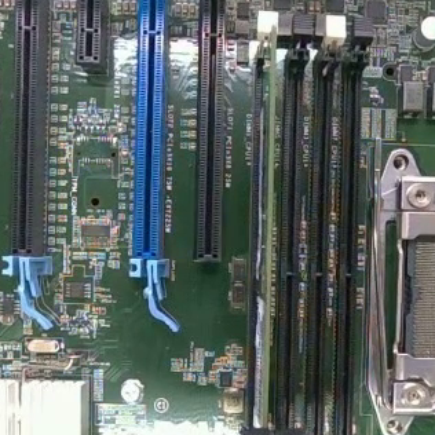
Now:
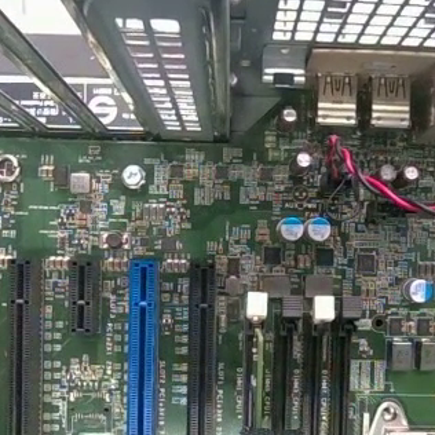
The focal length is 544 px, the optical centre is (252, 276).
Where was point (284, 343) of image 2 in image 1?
[294, 85]
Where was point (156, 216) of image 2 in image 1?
out of view
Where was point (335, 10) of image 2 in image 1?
out of view
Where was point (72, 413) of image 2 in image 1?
[78, 157]
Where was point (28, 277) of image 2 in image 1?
[35, 3]
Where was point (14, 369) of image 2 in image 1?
[20, 107]
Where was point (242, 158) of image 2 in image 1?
out of view
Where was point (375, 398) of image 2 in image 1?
[386, 147]
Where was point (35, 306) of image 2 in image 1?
[42, 45]
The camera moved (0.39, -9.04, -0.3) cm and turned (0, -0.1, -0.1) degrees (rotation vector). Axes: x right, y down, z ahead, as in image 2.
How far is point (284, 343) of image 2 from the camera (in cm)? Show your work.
In image 1: (294, 85)
Lens distortion: small
Corrected for the turn = (294, 85) rotated by (0, 0.1, 0.1) degrees = (295, 85)
Parallax in y = 85 − 343 = -258 px
Pixels from centre = 85 − 276 = -191 px
Depth = (focal length × move down − pixels from centre × move ahead) / parallax = (544 × (-9.04) − (-191) × (-0.3)) / (-258) = (-4917.76 − 57.3) / (-258) = -4975.06 / (-258) = 19.3 cm
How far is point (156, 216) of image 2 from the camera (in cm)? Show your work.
In image 1: out of view, so can't triangulate
Depth by eye ≈ 19.2 cm
